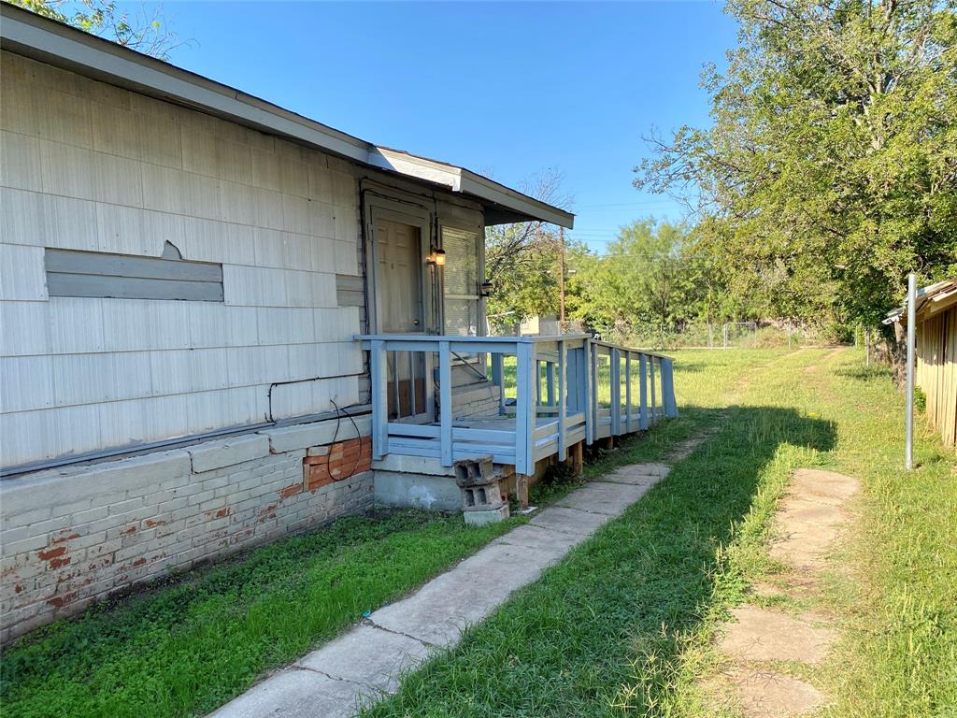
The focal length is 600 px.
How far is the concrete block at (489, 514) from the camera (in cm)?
475.0
